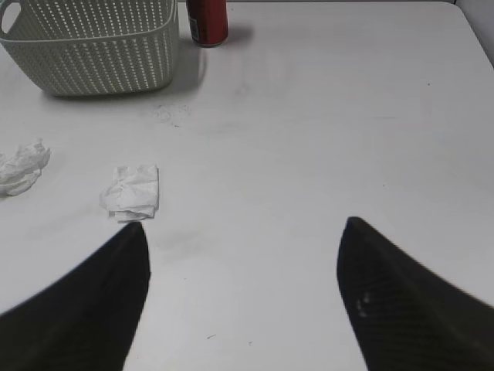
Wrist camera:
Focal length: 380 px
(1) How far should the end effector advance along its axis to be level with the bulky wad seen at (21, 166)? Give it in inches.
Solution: 10.9 inches in the pointing direction.
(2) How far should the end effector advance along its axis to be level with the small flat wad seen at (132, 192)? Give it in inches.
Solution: 9.6 inches in the pointing direction.
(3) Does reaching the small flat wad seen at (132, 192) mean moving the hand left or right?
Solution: Left, judging by the image.
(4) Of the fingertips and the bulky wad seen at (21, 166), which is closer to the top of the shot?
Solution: The bulky wad seen at (21, 166) is closer to the top edge than the fingertips.
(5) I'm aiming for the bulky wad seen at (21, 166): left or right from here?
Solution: That's left.
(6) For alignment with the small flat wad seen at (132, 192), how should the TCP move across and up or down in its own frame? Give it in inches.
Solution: The gripper should go 4.3 inches left and 4.1 inches down.
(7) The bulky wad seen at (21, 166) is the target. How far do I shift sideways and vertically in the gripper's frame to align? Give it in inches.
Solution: To center the bulky wad seen at (21, 166) on the tool axis, the gripper moves 9.1 inches left and 3.5 inches down.
